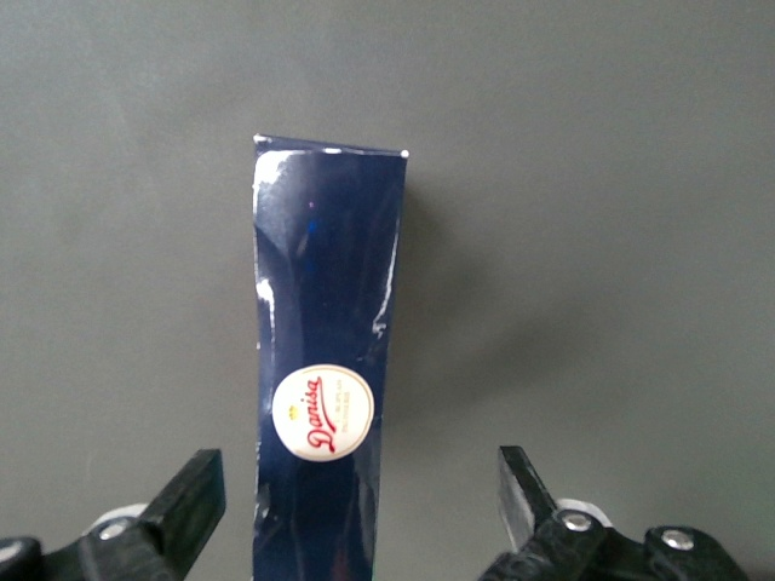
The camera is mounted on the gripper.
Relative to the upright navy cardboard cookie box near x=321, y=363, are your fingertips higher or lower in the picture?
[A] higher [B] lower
[B] lower
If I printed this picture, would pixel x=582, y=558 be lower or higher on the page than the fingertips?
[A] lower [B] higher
[A] lower
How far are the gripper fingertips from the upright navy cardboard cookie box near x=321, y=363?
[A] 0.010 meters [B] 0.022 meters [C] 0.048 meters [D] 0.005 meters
[C] 0.048 meters
